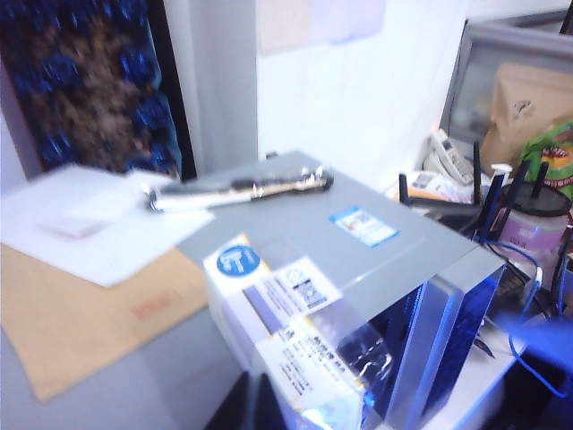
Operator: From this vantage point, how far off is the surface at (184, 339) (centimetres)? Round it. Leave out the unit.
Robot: 30
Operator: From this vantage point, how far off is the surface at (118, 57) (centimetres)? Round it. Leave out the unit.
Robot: 57
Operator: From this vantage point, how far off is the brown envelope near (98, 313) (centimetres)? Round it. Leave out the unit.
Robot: 32
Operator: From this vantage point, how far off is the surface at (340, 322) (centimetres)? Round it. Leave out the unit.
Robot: 24
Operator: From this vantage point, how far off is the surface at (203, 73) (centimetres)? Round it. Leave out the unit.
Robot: 73
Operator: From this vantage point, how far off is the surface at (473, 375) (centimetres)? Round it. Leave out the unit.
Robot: 59
